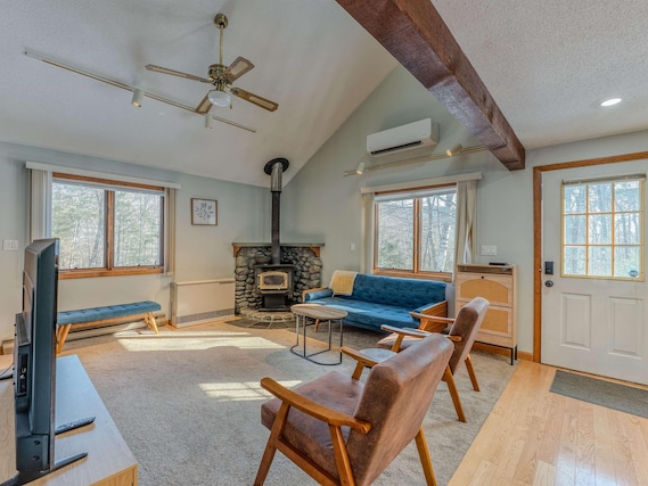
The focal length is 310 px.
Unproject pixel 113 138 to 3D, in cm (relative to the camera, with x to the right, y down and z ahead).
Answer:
(-260, -129, 382)

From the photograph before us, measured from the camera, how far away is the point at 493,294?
332 centimetres

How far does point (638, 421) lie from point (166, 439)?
3267 millimetres

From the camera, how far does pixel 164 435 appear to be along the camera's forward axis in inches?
79.5

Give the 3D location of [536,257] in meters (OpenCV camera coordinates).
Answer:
(2.29, 0.16, 3.31)

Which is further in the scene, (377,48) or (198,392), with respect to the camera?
(377,48)

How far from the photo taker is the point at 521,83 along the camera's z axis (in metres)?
2.01

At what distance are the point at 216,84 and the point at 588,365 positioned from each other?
171 inches

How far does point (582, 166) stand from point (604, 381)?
2063 millimetres

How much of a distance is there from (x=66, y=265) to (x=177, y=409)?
282 cm

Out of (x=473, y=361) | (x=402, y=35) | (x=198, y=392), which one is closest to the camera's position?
(x=402, y=35)

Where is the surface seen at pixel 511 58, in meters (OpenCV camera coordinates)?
(1.07, -1.05, 1.75)

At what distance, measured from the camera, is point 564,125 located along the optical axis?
268 centimetres

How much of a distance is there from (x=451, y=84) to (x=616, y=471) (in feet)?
7.77

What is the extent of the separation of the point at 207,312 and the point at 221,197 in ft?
6.27

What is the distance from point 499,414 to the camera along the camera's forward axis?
229 centimetres

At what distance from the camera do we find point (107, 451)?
1005mm

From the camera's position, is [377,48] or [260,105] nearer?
[260,105]

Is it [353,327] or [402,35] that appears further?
[353,327]

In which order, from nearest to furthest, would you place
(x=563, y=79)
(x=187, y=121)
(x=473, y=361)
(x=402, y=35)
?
1. (x=402, y=35)
2. (x=563, y=79)
3. (x=473, y=361)
4. (x=187, y=121)

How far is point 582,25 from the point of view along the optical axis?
1.49m

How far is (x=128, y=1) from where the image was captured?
256 cm

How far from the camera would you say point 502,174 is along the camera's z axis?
3562 millimetres
